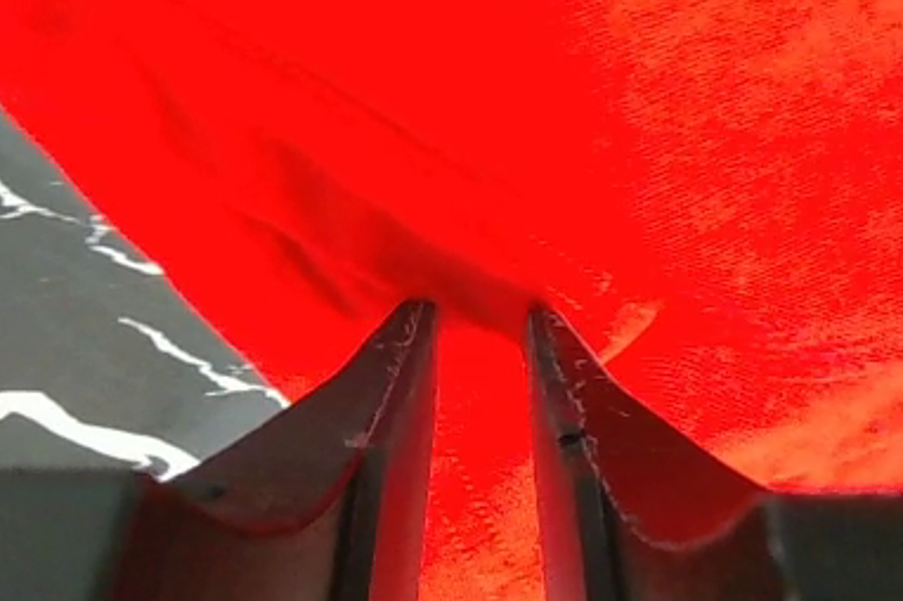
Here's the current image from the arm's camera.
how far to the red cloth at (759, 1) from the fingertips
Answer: The separation between the fingertips and the red cloth measures 66 mm.
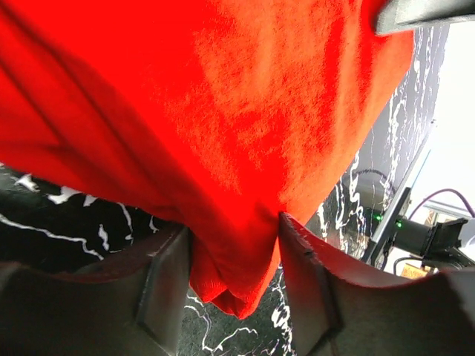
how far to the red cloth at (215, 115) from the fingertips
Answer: The separation between the fingertips and the red cloth measures 58 mm.
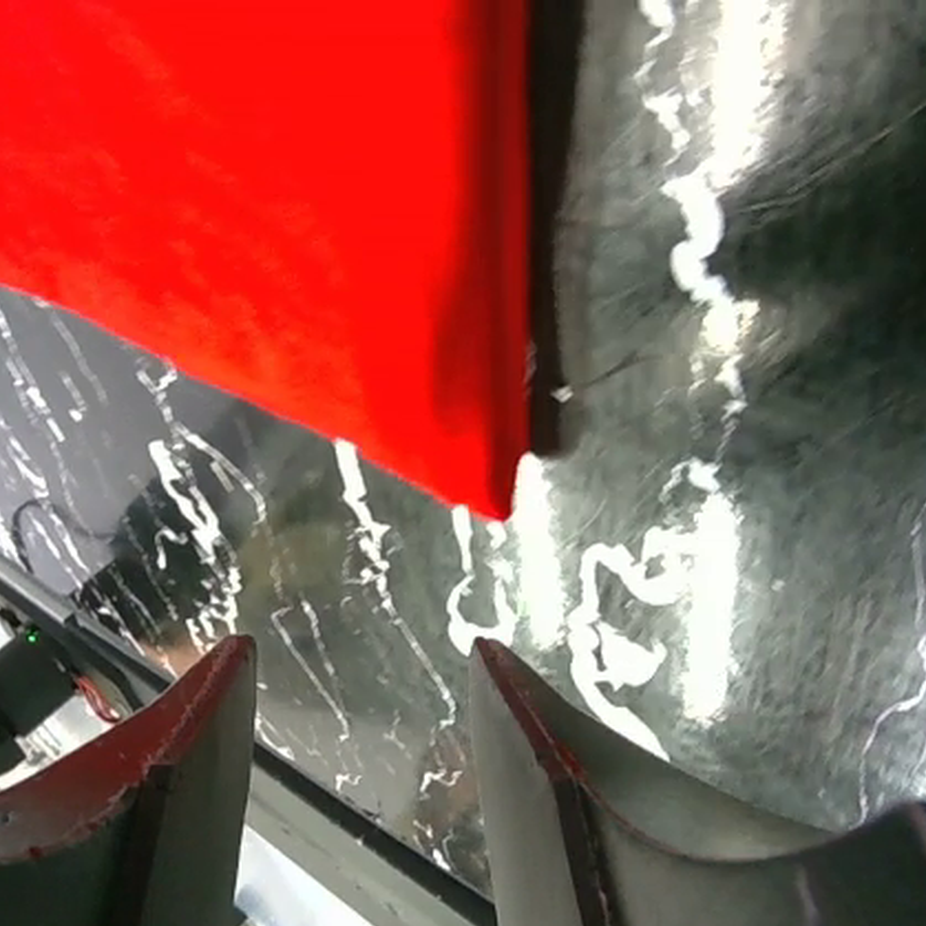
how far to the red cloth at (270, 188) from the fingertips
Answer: The separation between the fingertips and the red cloth measures 84 mm.
